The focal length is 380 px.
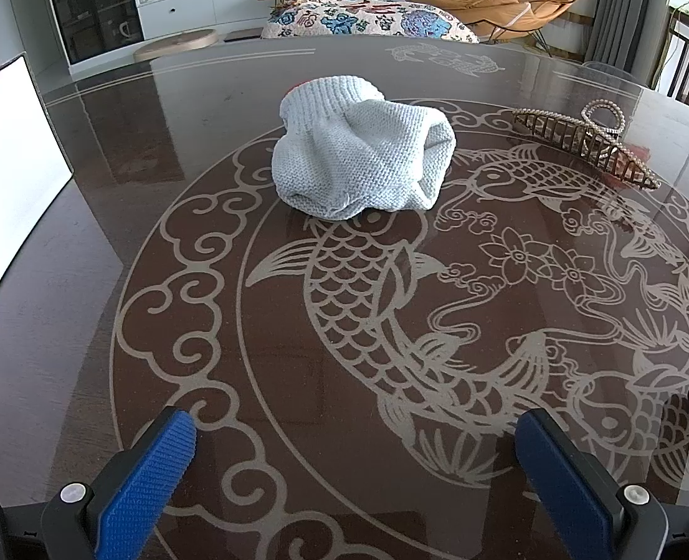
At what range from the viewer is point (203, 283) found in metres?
0.150

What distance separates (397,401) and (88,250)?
0.549ft

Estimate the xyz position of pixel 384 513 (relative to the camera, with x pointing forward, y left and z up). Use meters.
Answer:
(0.095, -0.011, -0.067)

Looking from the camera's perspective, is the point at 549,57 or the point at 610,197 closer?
the point at 610,197

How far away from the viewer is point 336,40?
14.22 inches

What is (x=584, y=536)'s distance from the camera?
0.057 metres

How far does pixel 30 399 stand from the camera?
11.5 centimetres

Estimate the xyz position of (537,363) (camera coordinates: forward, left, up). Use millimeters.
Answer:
(123, -69, -29)

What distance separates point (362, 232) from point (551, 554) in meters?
0.144

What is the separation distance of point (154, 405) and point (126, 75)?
0.423 metres

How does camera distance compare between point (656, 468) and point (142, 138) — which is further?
point (142, 138)

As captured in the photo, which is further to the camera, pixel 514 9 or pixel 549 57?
pixel 514 9

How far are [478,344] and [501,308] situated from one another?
2.0cm

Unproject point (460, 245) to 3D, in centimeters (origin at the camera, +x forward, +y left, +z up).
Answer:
(16.0, -5.0, 1.5)

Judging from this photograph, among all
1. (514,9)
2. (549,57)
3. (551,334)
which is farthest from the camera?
(514,9)

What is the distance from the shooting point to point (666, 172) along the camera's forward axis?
215 mm

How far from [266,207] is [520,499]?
160 mm

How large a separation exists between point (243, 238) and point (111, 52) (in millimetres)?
3238

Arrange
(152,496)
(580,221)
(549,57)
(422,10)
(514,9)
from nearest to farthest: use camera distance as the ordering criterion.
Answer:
(152,496), (580,221), (549,57), (422,10), (514,9)

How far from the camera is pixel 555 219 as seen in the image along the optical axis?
0.564 ft

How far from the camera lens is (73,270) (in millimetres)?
159

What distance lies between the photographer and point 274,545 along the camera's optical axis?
0.089 metres

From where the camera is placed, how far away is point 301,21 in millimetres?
567
